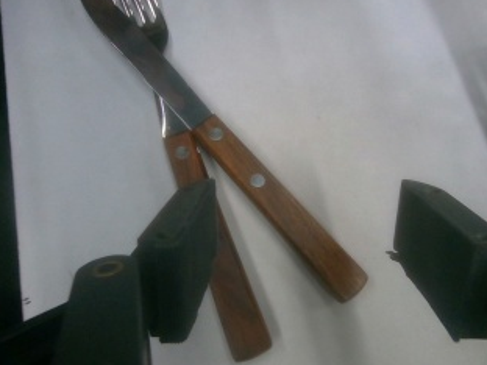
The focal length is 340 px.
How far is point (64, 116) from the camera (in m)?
0.16
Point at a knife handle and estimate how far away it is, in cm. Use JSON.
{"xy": [344, 276], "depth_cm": 13.7}
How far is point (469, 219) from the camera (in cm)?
7.6
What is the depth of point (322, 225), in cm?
15.1
